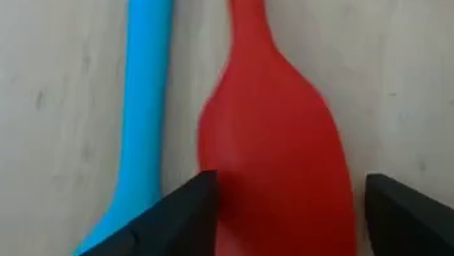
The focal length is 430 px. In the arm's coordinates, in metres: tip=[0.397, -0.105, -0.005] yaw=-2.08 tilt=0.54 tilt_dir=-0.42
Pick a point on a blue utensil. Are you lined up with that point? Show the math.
Blue utensil: pixel (144, 74)
Going straight down, the gripper lands at: (292, 191)
Offset right in the picture ≈ -0.034 m
Offset up in the picture ≈ 0.026 m
Picture right, in the arm's axes = (cos(yaw), sin(yaw)) = (cos(-2.08), sin(-2.08)) = (-0.487, -0.873)
Picture up, in the arm's axes = (-sin(yaw), cos(yaw)) = (0.873, -0.487)
Move = offset right × picture right + offset up × picture up = -0.034 × (-0.487, -0.873) + 0.026 × (0.873, -0.487) = (0.039, 0.017) m
Target = tip + move = (0.397, -0.105) + (0.039, 0.017) = (0.436, -0.088) m
Distance to move = √(0.039² + 0.017²) = 0.043 m
Lined up (within 0.02 m)? 0.043 ≥ 0.02, so no
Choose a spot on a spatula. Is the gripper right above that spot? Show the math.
Spatula: pixel (269, 172)
Going straight down, the gripper lands at: (292, 191)
Offset right in the picture ≈ -0.006 m
Offset up in the picture ≈ 0.004 m
Picture right, in the arm's axes = (cos(yaw), sin(yaw)) = (cos(-2.08), sin(-2.08)) = (-0.487, -0.873)
Picture up, in the arm's axes = (-sin(yaw), cos(yaw)) = (0.873, -0.487)
Move = offset right × picture right + offset up × picture up = -0.006 × (-0.487, -0.873) + 0.004 × (0.873, -0.487) = (0.006, 0.003) m
Target = tip + move = (0.397, -0.105) + (0.006, 0.003) = (0.403, -0.102) m
Distance to move = √(0.006² + 0.003²) = 0.007 m
Lined up (within 0.02 m)? 0.007 < 0.02, so yes
